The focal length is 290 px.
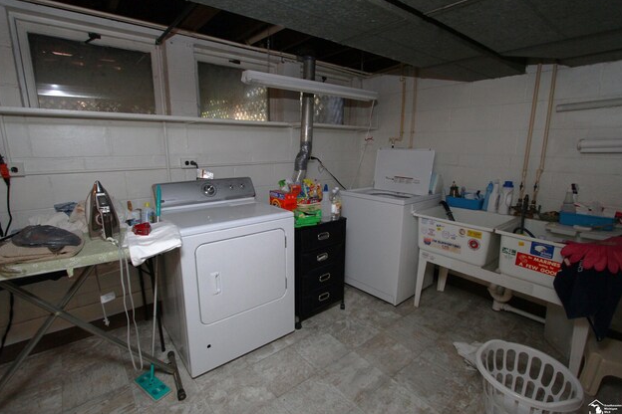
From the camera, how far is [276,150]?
2.89 metres

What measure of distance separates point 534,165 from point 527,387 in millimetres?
1607

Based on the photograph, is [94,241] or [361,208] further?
[361,208]

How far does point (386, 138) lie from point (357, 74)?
84 centimetres

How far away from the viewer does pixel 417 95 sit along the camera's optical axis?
302cm

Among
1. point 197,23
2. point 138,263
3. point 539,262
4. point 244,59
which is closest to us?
point 138,263

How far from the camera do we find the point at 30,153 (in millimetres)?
1828

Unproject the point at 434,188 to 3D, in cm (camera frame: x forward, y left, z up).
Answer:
(275, -116, 17)

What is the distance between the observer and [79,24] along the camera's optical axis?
1.90m

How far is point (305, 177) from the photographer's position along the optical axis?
300 centimetres

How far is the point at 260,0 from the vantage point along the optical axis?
1384 mm

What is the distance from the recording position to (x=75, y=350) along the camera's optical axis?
6.53 feet

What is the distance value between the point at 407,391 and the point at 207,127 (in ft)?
7.76

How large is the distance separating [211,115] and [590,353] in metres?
3.07

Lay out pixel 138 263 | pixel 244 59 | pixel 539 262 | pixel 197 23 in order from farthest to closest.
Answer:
pixel 244 59
pixel 197 23
pixel 539 262
pixel 138 263

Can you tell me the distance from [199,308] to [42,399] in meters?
0.98

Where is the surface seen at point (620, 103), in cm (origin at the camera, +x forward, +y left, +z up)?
(192, -203, 68)

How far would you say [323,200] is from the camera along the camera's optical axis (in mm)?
2413

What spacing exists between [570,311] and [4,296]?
3.33 meters

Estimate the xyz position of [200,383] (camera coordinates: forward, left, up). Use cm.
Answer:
(173, 65, -105)

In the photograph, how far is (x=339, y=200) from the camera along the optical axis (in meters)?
2.46

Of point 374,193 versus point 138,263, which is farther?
point 374,193

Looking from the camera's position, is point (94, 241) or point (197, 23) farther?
point (197, 23)
